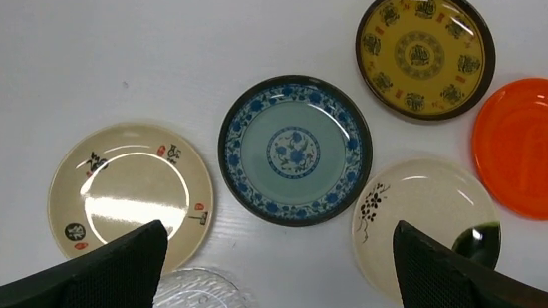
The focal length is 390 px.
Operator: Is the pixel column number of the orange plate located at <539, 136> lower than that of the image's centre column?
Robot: No.
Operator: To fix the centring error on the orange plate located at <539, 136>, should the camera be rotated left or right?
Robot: Right.
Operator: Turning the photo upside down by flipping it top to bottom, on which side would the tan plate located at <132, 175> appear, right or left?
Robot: Left.
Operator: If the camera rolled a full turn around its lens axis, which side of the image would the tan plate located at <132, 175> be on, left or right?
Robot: Left.
